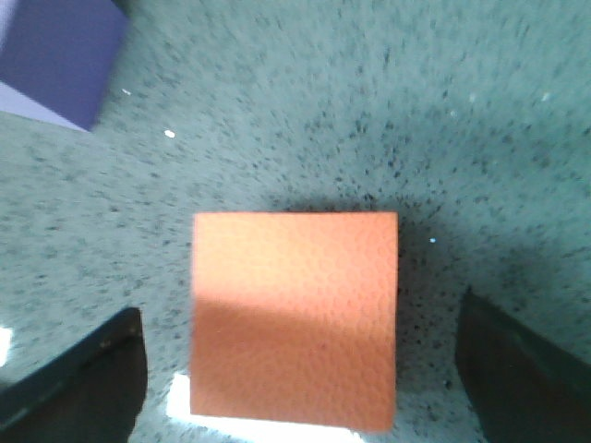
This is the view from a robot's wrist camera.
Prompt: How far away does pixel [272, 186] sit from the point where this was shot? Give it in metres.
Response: 0.197

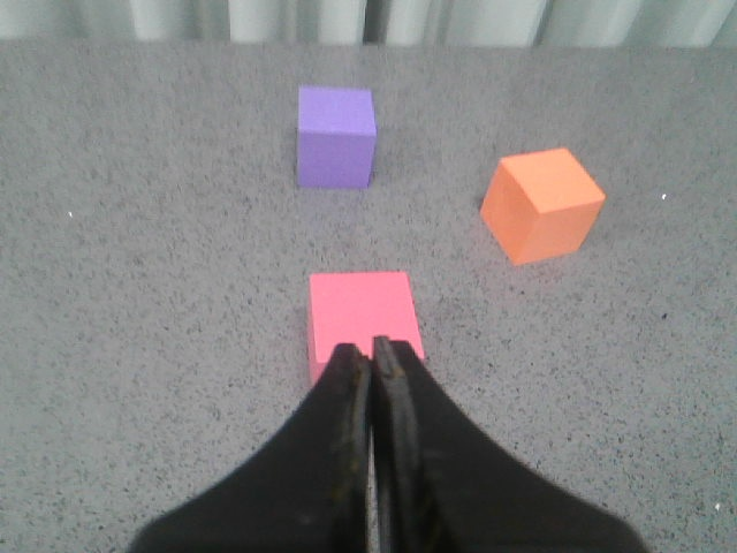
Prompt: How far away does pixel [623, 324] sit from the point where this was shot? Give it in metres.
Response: 0.417

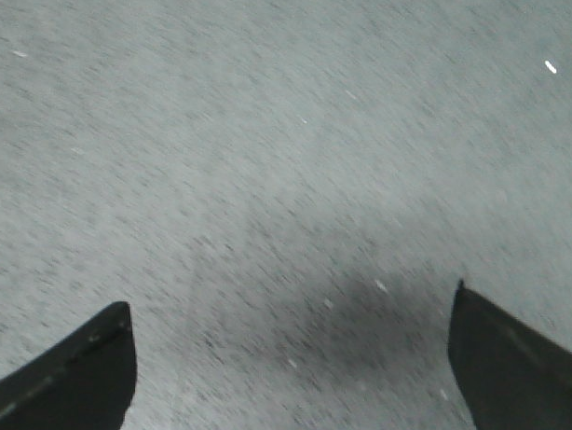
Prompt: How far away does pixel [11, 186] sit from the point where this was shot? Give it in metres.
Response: 0.311

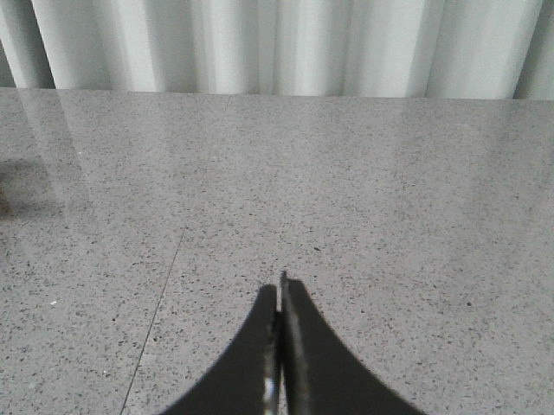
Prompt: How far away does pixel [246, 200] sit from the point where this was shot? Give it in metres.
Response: 0.437

